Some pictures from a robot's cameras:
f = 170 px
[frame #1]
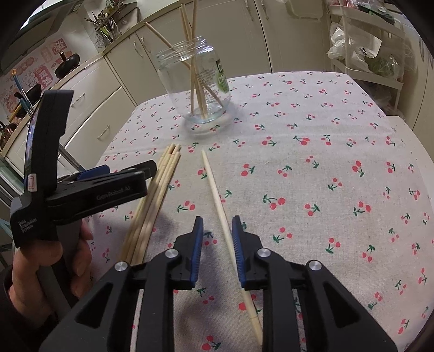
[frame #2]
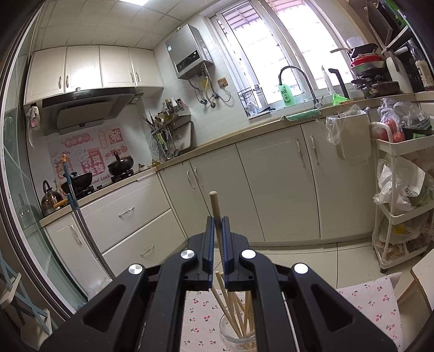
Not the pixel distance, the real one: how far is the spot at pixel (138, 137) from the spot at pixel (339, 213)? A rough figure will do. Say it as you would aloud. two thousand sixty-eight millimetres
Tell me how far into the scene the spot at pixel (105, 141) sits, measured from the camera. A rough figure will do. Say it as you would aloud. one thousand four hundred forty-four millimetres
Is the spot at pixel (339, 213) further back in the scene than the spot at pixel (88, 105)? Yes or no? no
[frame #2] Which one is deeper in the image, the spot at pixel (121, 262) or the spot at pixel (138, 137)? the spot at pixel (138, 137)
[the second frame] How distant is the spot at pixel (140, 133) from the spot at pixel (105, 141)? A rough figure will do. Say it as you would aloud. four hundred eighty-three millimetres
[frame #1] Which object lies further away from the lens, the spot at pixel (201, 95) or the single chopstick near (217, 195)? the spot at pixel (201, 95)
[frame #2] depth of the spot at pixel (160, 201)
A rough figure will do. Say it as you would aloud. one thousand three hundred twenty millimetres
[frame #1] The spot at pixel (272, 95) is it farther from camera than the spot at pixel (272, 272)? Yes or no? yes
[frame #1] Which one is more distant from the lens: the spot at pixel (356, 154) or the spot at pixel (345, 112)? the spot at pixel (345, 112)
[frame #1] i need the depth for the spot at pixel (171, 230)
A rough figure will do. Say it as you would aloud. one hundred forty-four millimetres
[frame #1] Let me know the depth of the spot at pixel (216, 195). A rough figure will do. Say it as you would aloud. one hundred fifty-one millimetres
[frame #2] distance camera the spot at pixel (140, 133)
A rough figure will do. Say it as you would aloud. one thousand eight hundred twenty millimetres
